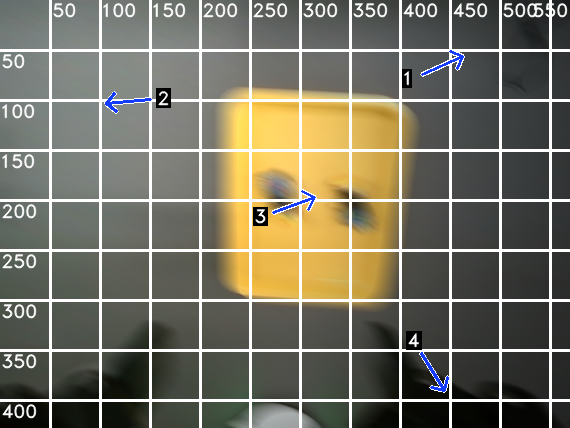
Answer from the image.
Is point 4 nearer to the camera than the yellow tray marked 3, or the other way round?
point 4
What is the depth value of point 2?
53.8 centimeters
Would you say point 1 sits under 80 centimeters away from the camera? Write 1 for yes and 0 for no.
1
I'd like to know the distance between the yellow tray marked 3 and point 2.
36.1 centimeters
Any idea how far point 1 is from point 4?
51.8 centimeters
